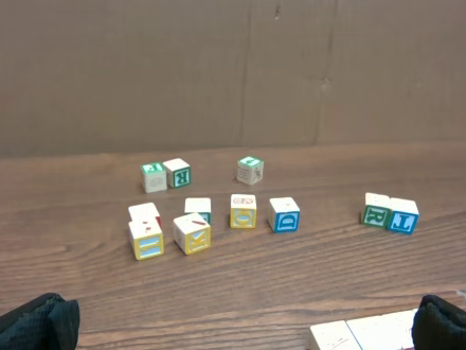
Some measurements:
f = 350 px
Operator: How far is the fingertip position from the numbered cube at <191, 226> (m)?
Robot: Estimated at 0.280 metres.
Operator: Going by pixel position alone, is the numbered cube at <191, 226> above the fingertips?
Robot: Yes.
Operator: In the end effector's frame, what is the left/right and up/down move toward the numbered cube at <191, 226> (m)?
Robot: Move 0.045 metres left and 0.125 metres down.
